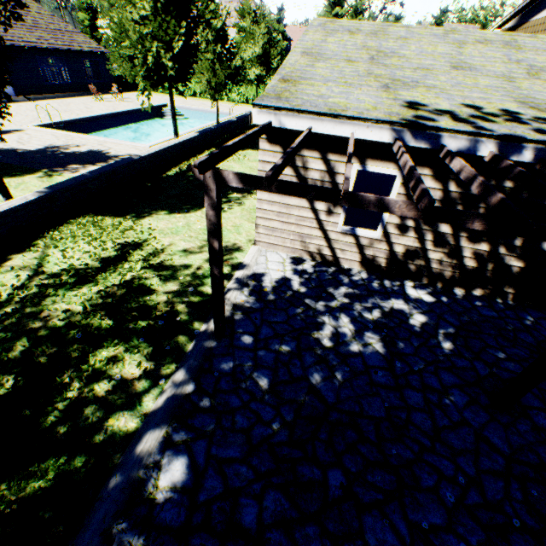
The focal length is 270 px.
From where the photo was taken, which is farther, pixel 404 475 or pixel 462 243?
pixel 462 243

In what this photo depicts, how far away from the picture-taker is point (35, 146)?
1307 centimetres

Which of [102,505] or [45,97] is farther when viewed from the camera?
[45,97]

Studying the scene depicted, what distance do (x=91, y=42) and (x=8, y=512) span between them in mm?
41240

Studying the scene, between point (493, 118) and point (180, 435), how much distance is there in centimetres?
761

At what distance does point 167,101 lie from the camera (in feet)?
92.6

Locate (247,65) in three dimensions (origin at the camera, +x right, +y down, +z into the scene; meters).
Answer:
(-2.17, -17.88, 23.50)

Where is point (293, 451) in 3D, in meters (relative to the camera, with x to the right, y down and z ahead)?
(0.28, 2.40, 3.67)

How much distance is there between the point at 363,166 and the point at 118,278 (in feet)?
19.3

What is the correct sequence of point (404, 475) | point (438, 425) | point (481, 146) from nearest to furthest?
point (404, 475) < point (438, 425) < point (481, 146)

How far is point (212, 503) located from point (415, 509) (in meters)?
2.43

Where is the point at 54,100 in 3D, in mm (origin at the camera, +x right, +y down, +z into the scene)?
(-18799, -14841, 23453)

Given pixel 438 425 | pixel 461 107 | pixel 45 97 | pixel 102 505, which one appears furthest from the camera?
pixel 45 97

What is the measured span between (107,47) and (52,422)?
13880 millimetres

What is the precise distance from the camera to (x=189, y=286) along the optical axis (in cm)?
612

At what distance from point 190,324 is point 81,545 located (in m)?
3.07

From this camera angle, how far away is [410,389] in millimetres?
4547

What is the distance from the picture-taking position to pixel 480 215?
9.30 feet

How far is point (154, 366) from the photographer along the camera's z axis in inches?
177

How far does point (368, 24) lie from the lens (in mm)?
11203

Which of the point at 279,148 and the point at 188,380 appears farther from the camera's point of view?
the point at 279,148

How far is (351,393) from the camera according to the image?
14.4 ft

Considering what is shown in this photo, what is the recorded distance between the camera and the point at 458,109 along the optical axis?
215 inches
